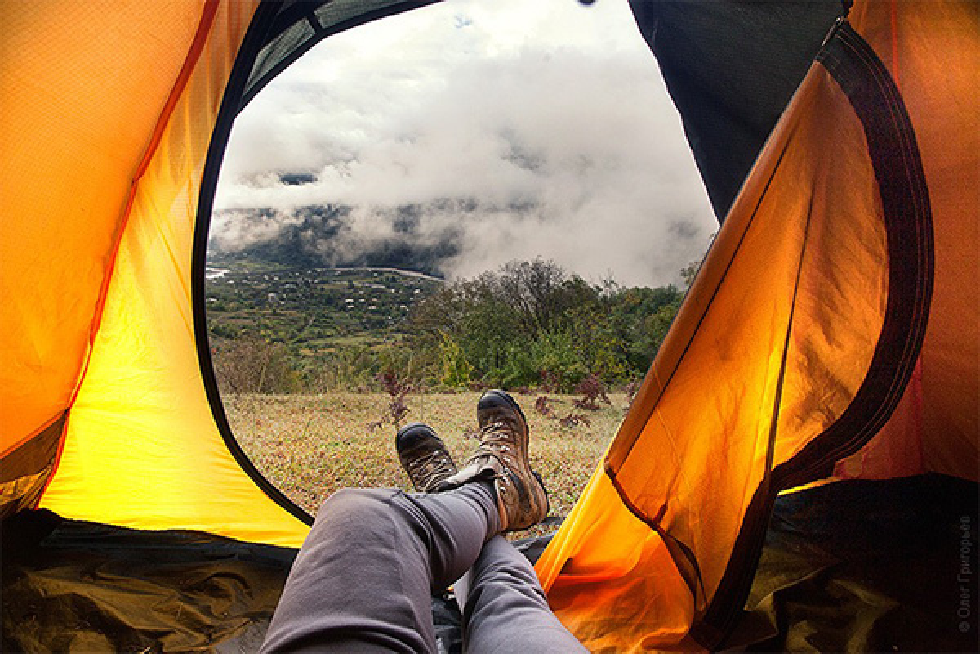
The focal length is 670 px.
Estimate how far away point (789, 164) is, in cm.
89.1
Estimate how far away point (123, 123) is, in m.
1.100
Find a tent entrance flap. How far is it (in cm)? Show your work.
Pixel: (775, 342)
Opposite edges: (623, 646), (897, 92)
Size in pixels = √((897 − 623)² + (646 − 92)²) = 618 px
True size ≈ 84.1 cm
Depth = focal length × true size / size in pixels = 670 × 84.1 / 618 = 91.2 cm
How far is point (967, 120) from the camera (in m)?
0.840
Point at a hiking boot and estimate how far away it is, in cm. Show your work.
Pixel: (505, 463)
Opposite edges: (489, 391), (521, 528)
Size in pixels = √((521 − 489)² + (528 − 391)²) = 141 px
True size ≈ 28.2 cm
Depth = focal length × true size / size in pixels = 670 × 28.2 / 141 = 134.0 cm
